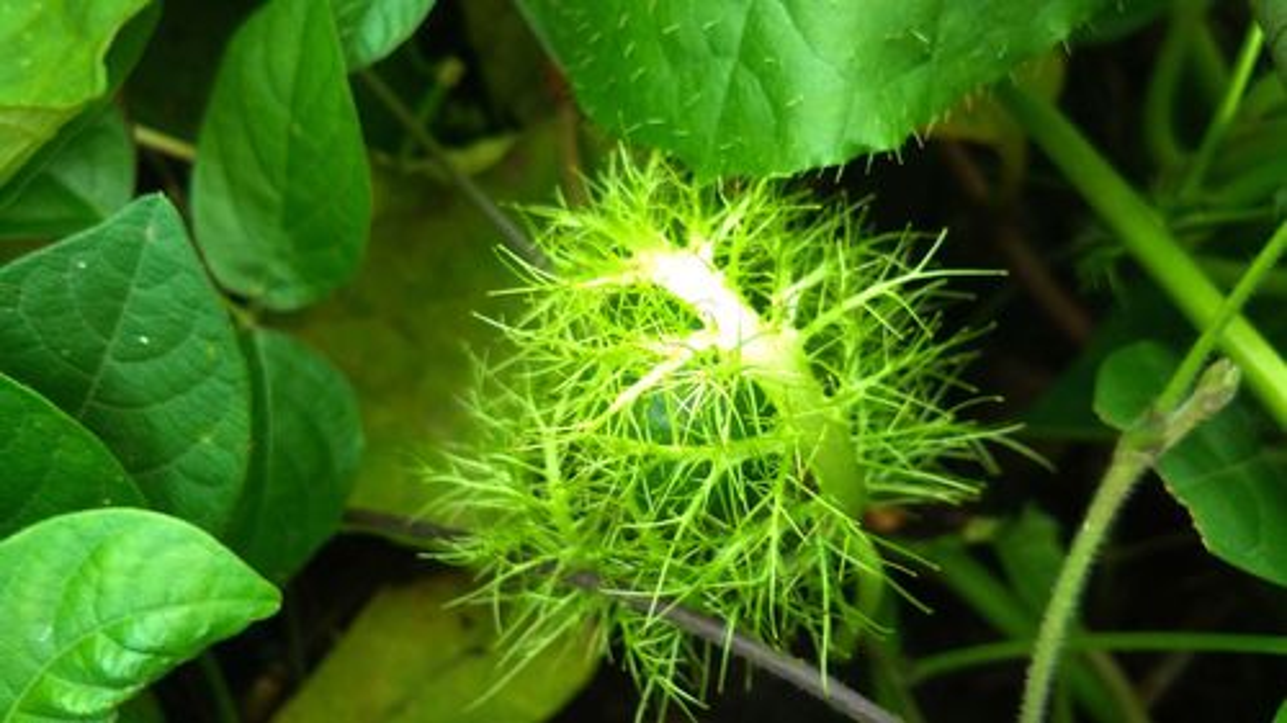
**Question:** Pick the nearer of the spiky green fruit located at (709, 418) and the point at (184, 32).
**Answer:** The spiky green fruit located at (709, 418)

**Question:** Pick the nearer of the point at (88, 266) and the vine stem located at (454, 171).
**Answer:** The point at (88, 266)

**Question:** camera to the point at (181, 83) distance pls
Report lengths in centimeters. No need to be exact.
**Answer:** Approximately 26 cm

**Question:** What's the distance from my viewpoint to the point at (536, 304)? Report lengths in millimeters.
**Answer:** Approximately 229 mm

